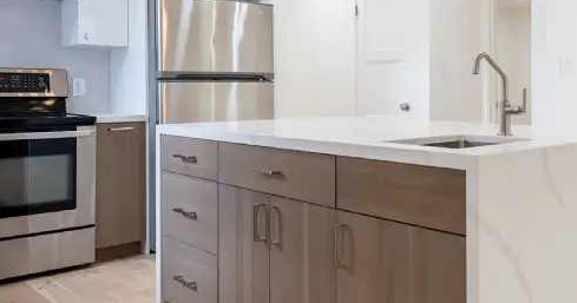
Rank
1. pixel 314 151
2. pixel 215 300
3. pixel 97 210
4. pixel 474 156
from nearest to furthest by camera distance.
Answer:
pixel 474 156, pixel 314 151, pixel 215 300, pixel 97 210

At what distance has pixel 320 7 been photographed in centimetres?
626

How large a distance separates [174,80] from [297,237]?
2.34 m

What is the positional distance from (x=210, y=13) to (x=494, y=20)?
2.61 m

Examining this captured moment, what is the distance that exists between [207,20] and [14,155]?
4.36 ft

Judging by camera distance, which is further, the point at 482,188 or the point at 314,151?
the point at 314,151

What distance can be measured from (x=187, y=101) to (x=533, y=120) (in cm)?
222

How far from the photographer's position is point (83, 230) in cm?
402

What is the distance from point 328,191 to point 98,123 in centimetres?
245

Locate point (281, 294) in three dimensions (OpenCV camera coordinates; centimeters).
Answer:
(0, 47, 219)

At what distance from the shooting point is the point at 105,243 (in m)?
4.14

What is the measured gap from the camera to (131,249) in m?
4.28

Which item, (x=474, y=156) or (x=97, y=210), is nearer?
(x=474, y=156)

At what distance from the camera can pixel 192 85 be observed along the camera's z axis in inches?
167

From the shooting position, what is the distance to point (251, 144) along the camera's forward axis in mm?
2319

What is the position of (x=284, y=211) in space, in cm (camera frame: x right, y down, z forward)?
(1, 19, 214)

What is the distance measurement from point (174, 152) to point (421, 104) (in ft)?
9.22

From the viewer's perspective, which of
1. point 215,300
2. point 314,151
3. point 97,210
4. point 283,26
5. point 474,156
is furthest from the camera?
point 283,26

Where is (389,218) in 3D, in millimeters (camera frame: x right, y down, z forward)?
(282, 181, 1699)

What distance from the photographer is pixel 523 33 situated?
7748 millimetres

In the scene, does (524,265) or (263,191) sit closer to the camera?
(524,265)

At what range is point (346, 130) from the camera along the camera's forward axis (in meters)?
2.35

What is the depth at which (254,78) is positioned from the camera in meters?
4.49
